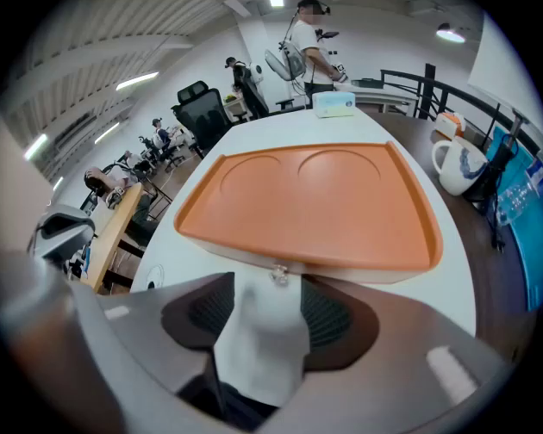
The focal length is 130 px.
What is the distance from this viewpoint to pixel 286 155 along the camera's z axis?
0.441 feet

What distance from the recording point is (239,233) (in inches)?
4.20

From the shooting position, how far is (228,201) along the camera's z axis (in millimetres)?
124

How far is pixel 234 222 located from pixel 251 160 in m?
0.08

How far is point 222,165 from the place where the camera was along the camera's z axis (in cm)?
15.4

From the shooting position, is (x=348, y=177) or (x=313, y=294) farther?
(x=348, y=177)

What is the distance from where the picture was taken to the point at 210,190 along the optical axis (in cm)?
13.7

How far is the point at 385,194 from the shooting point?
0.10m

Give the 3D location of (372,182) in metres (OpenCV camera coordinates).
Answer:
(0.095, -0.031, 0.102)

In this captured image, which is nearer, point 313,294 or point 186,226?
point 313,294

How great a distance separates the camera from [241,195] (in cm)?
12.3

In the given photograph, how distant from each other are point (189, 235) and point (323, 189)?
135 millimetres

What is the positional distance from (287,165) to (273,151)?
3.3 cm

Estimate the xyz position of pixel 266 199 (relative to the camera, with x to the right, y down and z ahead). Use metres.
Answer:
(-0.004, -0.016, 0.115)

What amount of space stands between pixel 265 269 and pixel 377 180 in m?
0.16

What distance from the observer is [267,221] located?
0.347 feet

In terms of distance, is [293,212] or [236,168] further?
[236,168]
